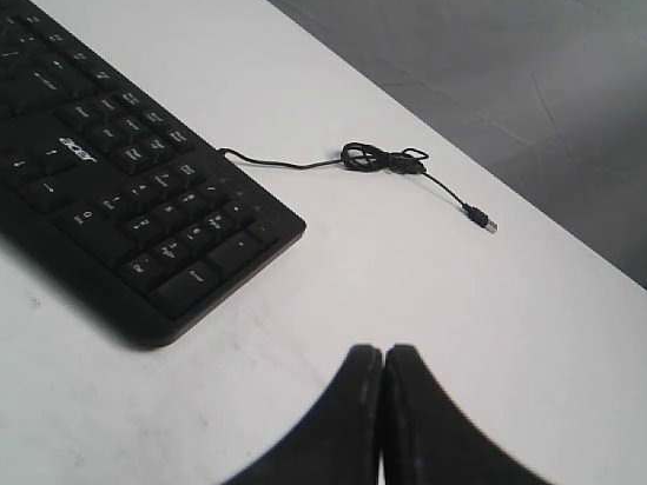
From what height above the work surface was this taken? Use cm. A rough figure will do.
24 cm
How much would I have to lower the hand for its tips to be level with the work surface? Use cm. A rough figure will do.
15 cm
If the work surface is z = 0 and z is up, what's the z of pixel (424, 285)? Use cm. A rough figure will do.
0 cm
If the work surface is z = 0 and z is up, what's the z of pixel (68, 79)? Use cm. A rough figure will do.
3 cm
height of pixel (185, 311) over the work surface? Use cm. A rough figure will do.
2 cm
